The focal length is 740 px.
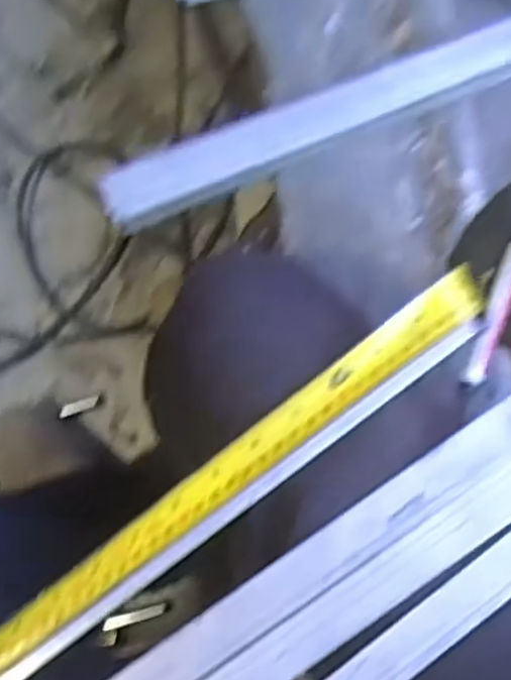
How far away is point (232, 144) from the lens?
0.541m

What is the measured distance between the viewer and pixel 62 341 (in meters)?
0.926

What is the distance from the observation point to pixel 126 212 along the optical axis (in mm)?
535

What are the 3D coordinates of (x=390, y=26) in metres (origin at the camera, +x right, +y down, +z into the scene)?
(0.098, -0.218, 0.590)

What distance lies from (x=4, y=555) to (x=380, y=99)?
42.7 cm

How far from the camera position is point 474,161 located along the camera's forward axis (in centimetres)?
55.9

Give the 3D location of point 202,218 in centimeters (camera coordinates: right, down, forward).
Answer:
(-6.3, -13.7, 94.8)

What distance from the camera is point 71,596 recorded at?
1.188 ft

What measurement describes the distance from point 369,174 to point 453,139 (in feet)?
0.208

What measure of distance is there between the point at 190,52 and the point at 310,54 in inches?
16.24

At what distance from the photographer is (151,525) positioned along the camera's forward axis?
366 mm

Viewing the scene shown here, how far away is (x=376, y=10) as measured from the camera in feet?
1.953

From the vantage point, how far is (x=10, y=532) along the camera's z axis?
576mm

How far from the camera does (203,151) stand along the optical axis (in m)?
0.538

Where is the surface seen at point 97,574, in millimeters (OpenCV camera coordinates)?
(-80, 120, 363)

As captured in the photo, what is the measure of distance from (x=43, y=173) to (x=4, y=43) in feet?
0.670

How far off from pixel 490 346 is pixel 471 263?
0.046 m
